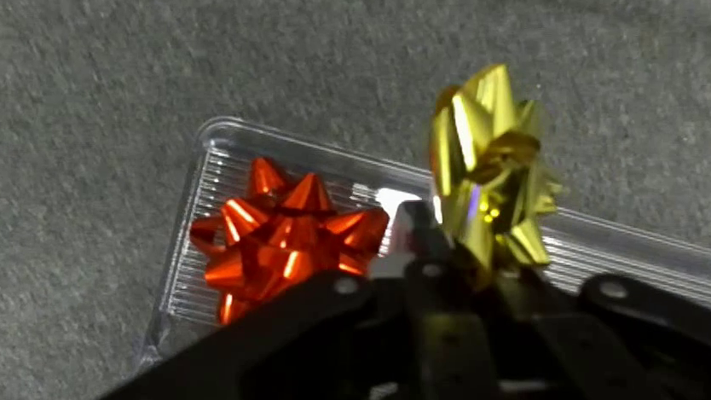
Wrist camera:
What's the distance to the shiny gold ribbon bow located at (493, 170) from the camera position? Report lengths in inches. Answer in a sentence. The camera is separated from the shiny gold ribbon bow located at (493, 170) by 5.3 inches.
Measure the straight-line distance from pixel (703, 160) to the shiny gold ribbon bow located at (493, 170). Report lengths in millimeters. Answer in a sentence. The 3D distance between pixel (703, 160) and the shiny gold ribbon bow located at (493, 170) comes to 156 millimeters.
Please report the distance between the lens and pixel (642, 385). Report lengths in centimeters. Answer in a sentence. The depth of pixel (642, 385) is 9.1 centimeters.
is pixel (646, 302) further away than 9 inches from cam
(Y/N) N.
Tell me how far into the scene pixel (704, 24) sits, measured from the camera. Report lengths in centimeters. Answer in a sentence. The depth of pixel (704, 24) is 23.4 centimeters.
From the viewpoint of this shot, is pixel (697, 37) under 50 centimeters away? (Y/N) Y.
